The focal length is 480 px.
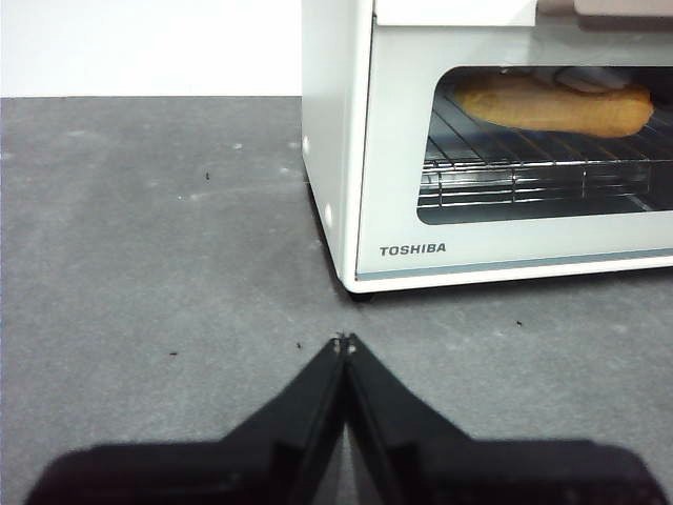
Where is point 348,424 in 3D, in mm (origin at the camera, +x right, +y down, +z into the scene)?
(1, 41, 114)

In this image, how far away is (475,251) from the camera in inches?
11.27

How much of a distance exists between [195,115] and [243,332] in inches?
15.58

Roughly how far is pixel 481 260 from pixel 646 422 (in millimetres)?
119

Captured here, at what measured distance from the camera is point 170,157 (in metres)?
0.49

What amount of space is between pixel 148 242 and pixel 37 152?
0.22 meters

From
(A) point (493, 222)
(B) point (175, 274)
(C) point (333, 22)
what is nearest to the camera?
(C) point (333, 22)

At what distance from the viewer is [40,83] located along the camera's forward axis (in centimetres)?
61.3

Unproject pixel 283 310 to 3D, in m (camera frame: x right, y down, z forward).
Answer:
(-0.039, 0.037, 0.304)

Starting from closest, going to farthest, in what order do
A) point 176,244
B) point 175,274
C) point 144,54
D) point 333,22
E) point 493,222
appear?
1. point 333,22
2. point 493,222
3. point 175,274
4. point 176,244
5. point 144,54

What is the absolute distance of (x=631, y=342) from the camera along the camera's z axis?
295mm

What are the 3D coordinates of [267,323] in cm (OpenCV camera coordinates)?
(-4.7, 4.3, 29.4)

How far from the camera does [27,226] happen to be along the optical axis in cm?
36.9

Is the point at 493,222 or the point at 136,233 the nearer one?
the point at 493,222

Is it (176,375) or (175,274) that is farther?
(175,274)

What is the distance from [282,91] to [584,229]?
49.8 centimetres

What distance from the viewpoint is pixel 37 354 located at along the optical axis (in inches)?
10.43

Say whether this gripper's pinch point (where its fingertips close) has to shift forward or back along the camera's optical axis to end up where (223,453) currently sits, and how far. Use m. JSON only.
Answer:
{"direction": "back", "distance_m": 0.068}

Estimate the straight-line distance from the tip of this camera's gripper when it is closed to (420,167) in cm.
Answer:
15.2

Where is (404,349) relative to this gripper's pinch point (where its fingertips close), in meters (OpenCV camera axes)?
(0.034, 0.027, 0.158)

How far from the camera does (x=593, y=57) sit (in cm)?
23.1

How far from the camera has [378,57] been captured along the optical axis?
0.21m

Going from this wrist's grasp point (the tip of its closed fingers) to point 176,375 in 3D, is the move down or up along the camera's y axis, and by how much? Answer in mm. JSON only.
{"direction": "down", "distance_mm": 36}

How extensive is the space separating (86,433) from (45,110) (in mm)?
497

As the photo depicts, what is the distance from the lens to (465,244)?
282 mm

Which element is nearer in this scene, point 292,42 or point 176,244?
point 176,244
